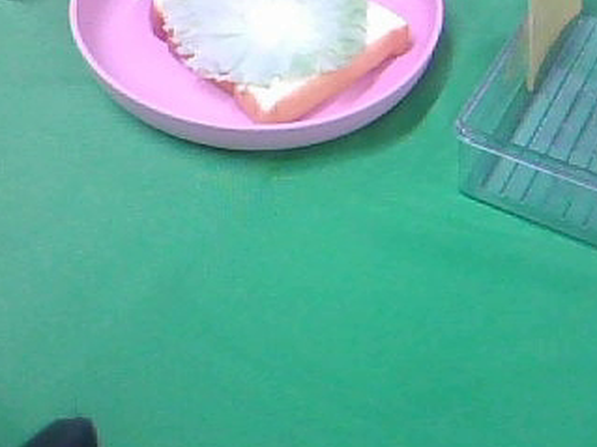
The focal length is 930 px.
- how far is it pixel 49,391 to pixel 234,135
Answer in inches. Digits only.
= 5.9
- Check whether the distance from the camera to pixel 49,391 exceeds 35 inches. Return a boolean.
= false
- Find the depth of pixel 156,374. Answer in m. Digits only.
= 0.401
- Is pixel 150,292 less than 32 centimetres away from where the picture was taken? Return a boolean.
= false
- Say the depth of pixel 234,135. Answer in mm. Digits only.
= 464
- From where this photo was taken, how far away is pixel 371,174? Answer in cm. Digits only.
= 47.5
